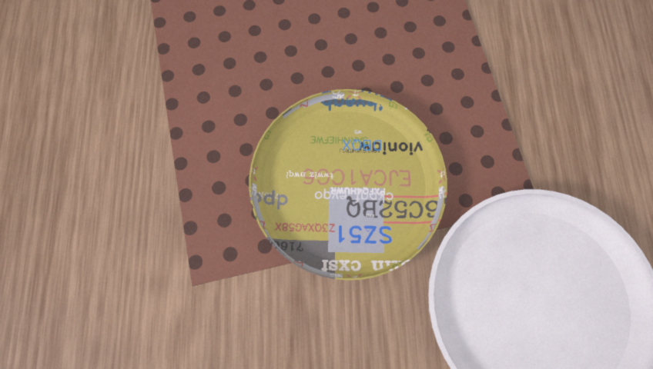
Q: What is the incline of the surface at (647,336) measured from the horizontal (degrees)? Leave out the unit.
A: 42
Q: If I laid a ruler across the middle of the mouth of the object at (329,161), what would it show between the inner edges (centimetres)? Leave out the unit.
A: 13
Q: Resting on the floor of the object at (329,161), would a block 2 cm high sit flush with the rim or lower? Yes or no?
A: No.
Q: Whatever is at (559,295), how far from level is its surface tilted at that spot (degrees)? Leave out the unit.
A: 0
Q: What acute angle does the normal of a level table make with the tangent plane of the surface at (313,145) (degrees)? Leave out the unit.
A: 90
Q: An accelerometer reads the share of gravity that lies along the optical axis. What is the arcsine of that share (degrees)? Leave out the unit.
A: 75
